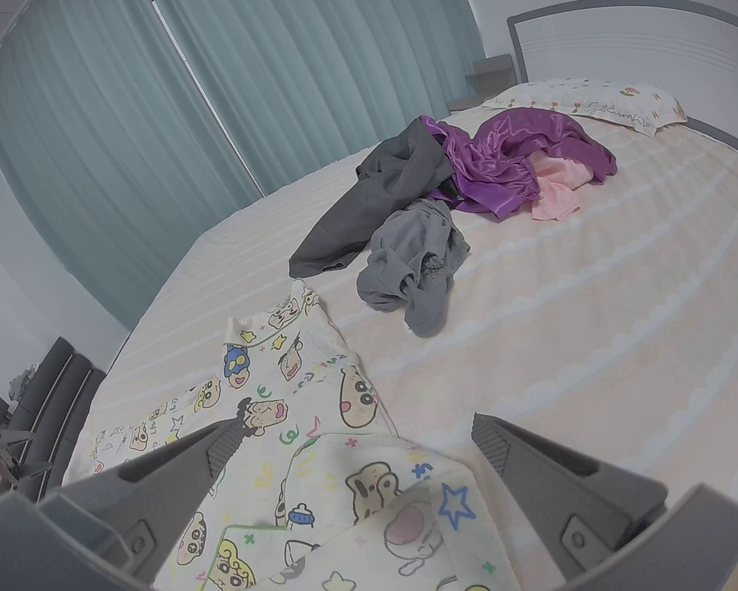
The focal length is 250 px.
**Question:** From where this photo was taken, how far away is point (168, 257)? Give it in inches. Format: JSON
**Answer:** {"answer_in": 55.3}

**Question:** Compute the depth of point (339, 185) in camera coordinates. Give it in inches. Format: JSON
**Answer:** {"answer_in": 28.1}

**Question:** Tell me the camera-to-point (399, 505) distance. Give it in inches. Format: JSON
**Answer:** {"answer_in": 4.8}

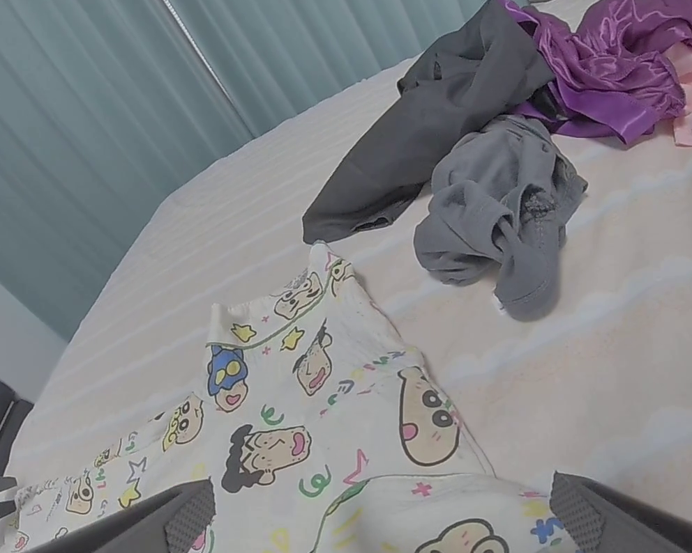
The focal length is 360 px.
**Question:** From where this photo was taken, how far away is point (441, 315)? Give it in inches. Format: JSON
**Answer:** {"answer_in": 8.8}

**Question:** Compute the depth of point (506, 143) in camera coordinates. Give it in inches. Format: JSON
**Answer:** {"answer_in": 9.7}

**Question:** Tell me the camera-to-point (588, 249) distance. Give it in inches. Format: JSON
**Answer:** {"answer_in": 7.7}

